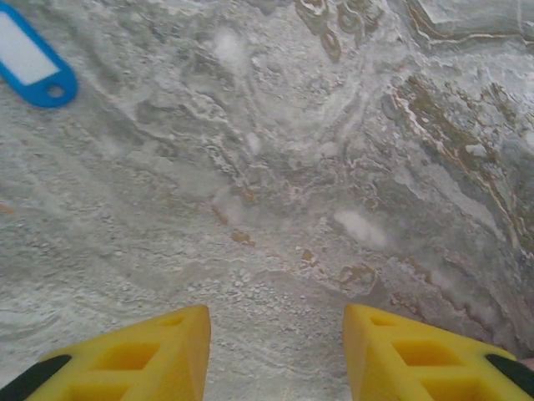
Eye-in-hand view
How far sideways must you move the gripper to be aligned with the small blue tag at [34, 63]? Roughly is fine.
left 10 centimetres

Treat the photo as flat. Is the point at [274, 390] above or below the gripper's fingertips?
below

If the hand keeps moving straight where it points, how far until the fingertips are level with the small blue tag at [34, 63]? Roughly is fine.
approx. 7 centimetres

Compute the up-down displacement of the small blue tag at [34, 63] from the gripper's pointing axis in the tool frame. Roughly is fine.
up 7 centimetres

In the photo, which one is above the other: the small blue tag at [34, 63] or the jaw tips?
the small blue tag at [34, 63]

